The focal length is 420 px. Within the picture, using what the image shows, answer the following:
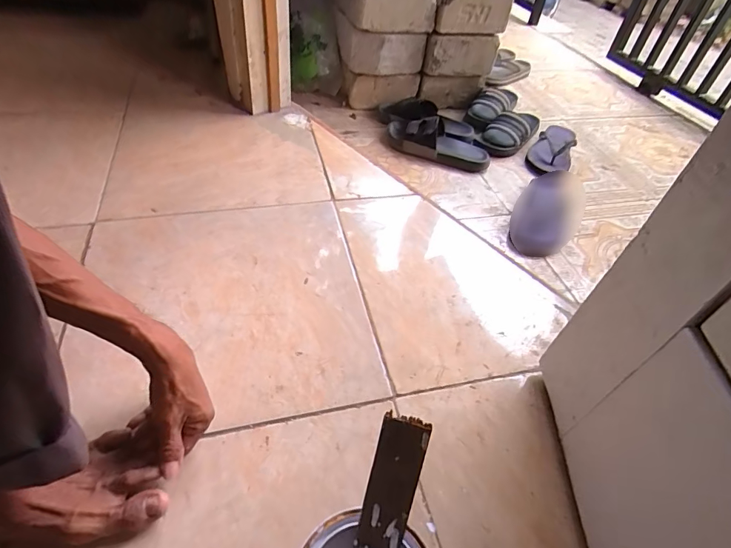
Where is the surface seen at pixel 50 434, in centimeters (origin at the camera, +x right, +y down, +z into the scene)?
(-23.5, 12.0, 31.7)

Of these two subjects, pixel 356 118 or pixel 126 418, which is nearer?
pixel 126 418

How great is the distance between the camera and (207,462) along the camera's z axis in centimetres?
45.6

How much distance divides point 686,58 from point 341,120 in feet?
4.47

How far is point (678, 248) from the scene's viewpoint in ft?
1.17

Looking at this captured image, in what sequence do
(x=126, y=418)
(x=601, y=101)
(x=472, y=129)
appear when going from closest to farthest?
(x=126, y=418) → (x=472, y=129) → (x=601, y=101)

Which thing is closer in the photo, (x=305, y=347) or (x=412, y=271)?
(x=305, y=347)

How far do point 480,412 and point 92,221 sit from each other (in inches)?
26.50

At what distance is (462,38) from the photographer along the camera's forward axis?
111.2 cm

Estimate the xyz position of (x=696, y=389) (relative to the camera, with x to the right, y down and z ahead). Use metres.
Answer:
(0.274, 0.095, 0.351)

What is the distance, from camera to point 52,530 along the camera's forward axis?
373 mm

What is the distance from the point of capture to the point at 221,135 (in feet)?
3.01

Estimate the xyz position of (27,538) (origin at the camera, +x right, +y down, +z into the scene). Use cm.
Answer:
(-29.9, 23.4, 37.5)

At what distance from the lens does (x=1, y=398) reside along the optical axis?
0.28m

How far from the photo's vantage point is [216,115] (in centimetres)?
98.7

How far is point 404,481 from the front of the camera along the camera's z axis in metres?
0.30

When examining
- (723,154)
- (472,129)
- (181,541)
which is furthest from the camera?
(472,129)

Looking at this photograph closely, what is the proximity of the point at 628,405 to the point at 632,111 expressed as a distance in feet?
4.48

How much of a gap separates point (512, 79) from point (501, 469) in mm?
1364

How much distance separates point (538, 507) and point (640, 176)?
0.97 meters

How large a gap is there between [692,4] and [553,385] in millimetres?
1686

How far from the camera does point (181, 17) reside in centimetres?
132.8

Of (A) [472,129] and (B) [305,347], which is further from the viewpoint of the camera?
(A) [472,129]
